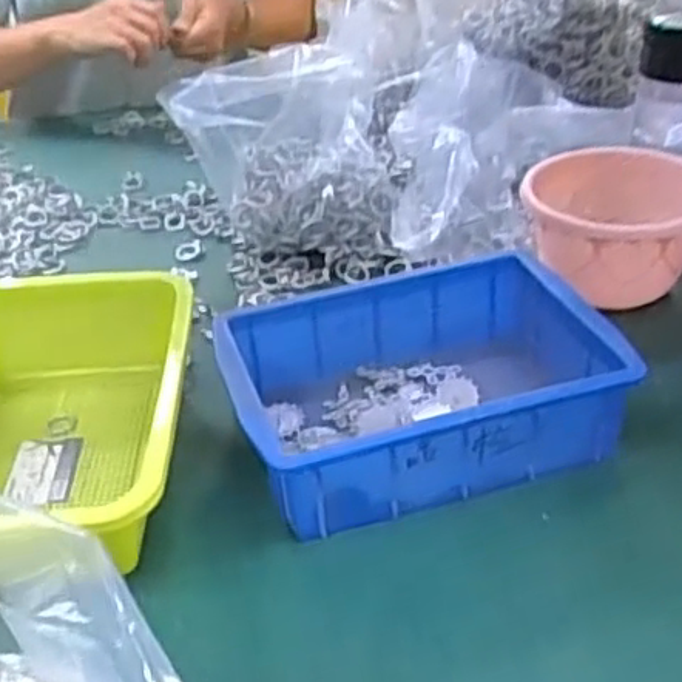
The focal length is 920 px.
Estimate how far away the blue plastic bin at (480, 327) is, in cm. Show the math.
Edge pixels: (244, 432), (623, 335)
True span: about 26.3 cm
Apparent span = sqrt((623 - 244)^2 + (432 - 335)^2) = 391 px
Distance = focal length * true span / apparent span = 920 * 26.3 / 391 = 61.9 cm
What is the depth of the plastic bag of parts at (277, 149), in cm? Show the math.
Edge pixels: (161, 102), (375, 102)
True span: about 18.6 cm
Apparent span = 375 - 161 = 214 px
Distance = focal length * true span / apparent span = 920 * 18.6 / 214 = 80.0 cm
